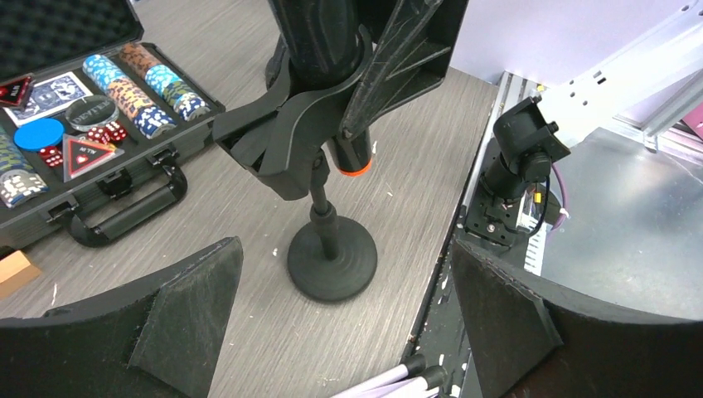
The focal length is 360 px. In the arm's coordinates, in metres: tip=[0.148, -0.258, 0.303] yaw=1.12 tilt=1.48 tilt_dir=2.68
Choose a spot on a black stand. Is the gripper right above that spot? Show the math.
Black stand: at (332, 254)
Where the gripper would land: (315, 370)
Error right in the picture ≈ 0.014 m
Error up in the picture ≈ 0.123 m
Picture right, in the arm's axes = (cos(yaw), sin(yaw)) = (cos(1.12), sin(1.12)) = (0.436, 0.900)
Picture up, in the arm's axes = (-sin(yaw), cos(yaw)) = (-0.900, 0.436)
Move = error right · picture right + error up · picture up = 0.014 · (0.436, 0.900) + 0.123 · (-0.900, 0.436) = (-0.105, 0.066) m
Target = tip + move = (0.148, -0.258) + (-0.105, 0.066) = (0.043, -0.192) m
Distance to move = √((-0.105)² + 0.066²) = 0.124 m
Lined up (within 0.02 m)? 0.124 ≥ 0.02, so no
